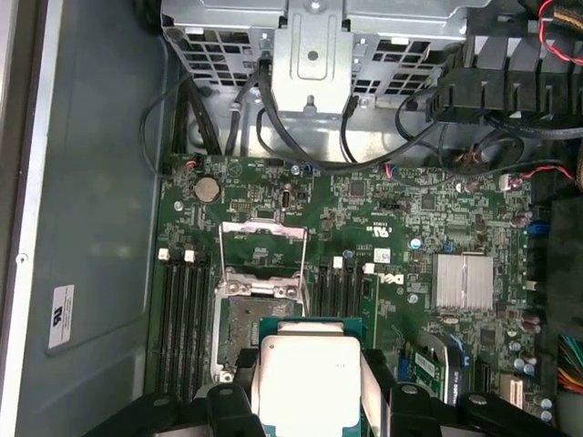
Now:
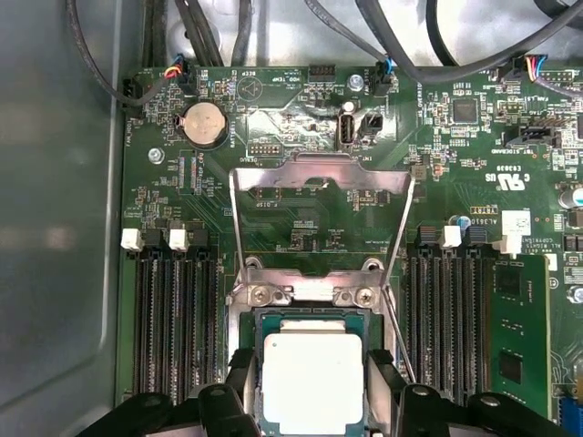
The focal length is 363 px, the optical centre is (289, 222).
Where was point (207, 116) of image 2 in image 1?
[209, 185]
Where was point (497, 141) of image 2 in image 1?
[375, 208]
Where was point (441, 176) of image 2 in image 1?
[341, 226]
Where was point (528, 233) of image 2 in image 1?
[388, 262]
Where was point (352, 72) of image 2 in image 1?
[293, 163]
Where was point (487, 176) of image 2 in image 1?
[367, 227]
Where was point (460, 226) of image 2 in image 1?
[345, 256]
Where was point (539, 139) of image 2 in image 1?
[398, 208]
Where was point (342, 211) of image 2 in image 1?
[283, 244]
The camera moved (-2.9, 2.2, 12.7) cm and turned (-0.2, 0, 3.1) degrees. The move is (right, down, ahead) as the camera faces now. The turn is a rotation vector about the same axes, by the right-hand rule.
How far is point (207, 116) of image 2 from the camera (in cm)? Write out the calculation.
Match in image 1: (209, 185)
Lens distortion: small
Without the rotation = (209, 185) rotated by (0.2, 0, -3.1) degrees = (207, 188)
Parallax in y = 188 - 116 = 72 px
Pixels from centre = 188 - 222 = -34 px
Depth = (focal length * move down - pixels from centre * move ahead) / parallax = (363 * 2.2 - (-34) * 12.7) / 72 = (798.6 - (-431.8)) / 72 = 1230.4 / 72 = 17.1 cm
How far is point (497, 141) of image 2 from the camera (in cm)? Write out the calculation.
Match in image 1: (375, 208)
Lens distortion: small
Without the rotation = (375, 208) rotated by (0.2, 0, -3.1) degrees = (374, 202)
Parallax in x = 374 - 497 = -123 px
Pixels from centre = 374 - 289 = 85 px
Depth = (focal length * move right - pixels from centre * move ahead) / parallax = (363 * (-2.9) - 85 * 12.7) / (-123) = (-1052.7 - 1079.5) / (-123) = -2132.2 / (-123) = 17.3 cm
